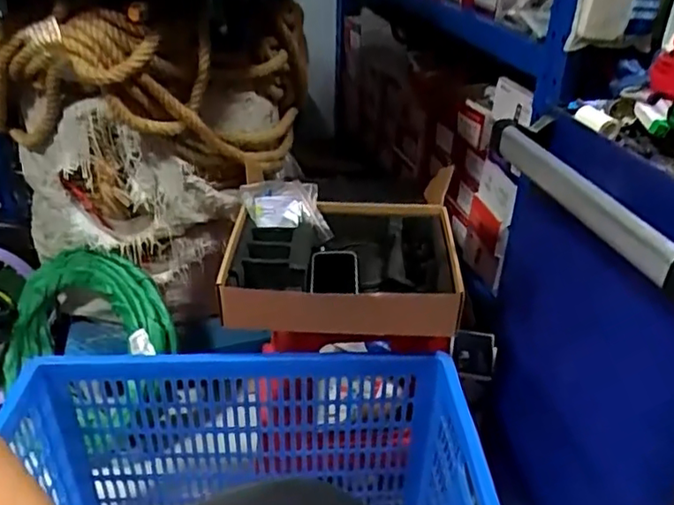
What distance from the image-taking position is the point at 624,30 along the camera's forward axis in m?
1.054

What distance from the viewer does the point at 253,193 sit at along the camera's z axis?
43.42 inches

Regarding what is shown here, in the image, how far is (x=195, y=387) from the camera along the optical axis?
3.336 feet

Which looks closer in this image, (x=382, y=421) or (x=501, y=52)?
(x=382, y=421)

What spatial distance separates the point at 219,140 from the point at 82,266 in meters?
0.400

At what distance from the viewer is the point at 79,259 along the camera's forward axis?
1.321m

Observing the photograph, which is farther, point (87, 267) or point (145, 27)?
point (87, 267)

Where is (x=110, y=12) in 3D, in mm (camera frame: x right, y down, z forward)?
(-368, -390, 1002)

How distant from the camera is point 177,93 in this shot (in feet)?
3.793

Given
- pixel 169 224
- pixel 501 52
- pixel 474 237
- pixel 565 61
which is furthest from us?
pixel 474 237

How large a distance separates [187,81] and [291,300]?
1.557ft

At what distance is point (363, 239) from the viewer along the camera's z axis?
1114 millimetres

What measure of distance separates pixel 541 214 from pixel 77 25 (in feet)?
2.816

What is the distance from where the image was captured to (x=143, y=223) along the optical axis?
4.202 feet

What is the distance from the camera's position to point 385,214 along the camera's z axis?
1122mm

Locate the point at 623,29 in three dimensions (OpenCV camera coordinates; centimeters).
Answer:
(48.9, -38.1, 105.3)

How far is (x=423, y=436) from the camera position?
1.122 metres

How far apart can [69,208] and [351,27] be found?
131.1 centimetres

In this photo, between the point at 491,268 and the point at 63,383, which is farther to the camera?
the point at 491,268

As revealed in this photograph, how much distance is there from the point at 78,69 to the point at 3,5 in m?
0.249

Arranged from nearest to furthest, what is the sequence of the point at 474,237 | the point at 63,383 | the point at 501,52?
the point at 63,383, the point at 501,52, the point at 474,237

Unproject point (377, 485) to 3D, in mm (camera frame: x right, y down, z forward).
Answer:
(77, 443, 1172)

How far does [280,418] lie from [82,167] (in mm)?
615
